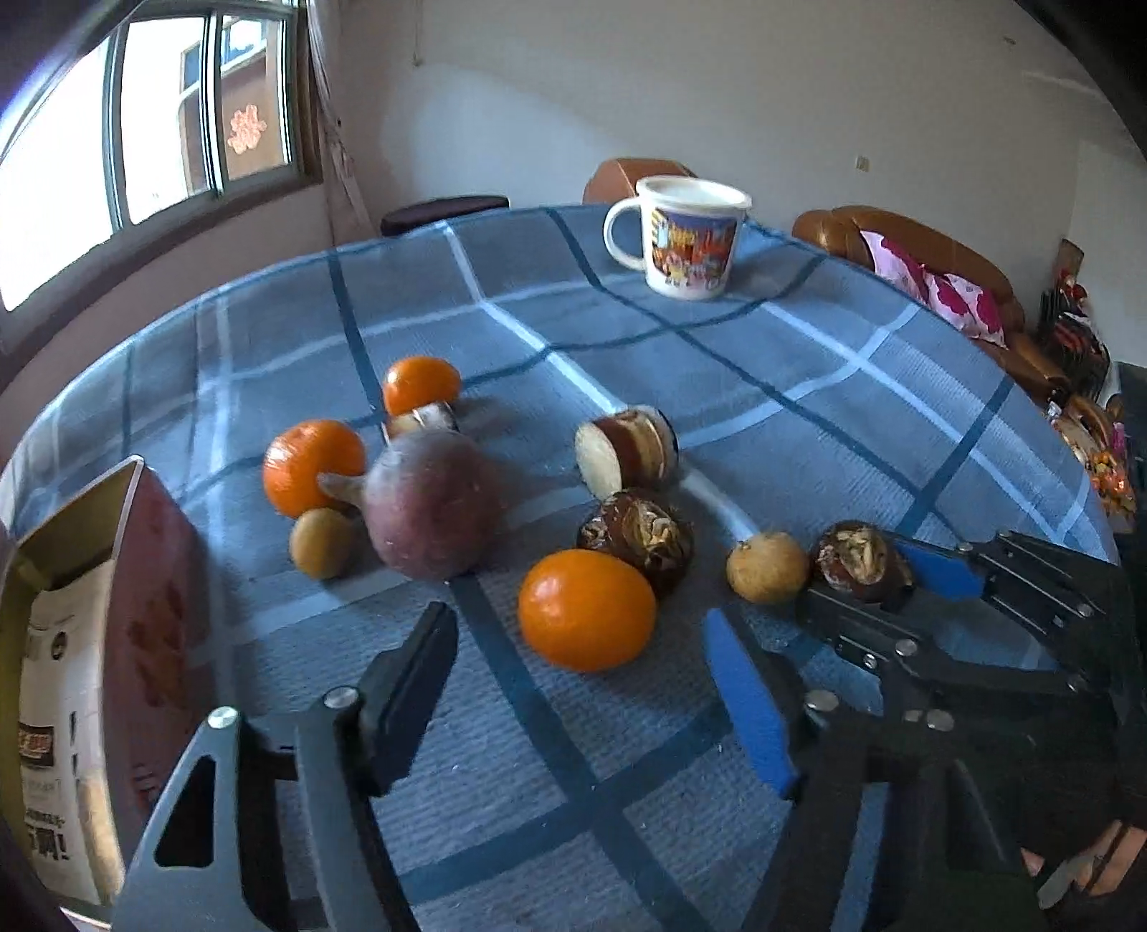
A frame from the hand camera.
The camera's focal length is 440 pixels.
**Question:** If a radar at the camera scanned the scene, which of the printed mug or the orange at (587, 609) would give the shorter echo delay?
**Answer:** the orange

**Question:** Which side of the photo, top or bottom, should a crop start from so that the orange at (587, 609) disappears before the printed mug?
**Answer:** bottom

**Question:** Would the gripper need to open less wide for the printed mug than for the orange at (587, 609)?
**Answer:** no

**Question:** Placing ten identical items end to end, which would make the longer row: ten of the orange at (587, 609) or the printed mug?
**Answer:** the printed mug

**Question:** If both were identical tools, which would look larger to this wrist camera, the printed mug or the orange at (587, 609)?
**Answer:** the orange

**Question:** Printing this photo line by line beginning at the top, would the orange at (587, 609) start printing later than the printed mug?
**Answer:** yes

